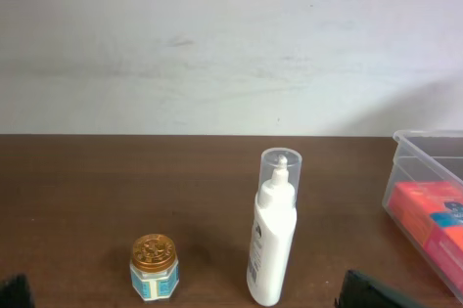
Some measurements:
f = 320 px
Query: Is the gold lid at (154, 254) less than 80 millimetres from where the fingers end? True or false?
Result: false
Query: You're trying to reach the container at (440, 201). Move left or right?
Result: right
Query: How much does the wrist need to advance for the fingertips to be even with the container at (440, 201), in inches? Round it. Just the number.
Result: 8
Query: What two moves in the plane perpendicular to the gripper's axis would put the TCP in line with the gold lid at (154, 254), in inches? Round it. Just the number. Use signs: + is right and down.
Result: -1, 4
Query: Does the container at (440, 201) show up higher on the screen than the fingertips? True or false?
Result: true
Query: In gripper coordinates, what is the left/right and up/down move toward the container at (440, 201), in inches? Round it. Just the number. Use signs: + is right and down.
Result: 10, 4
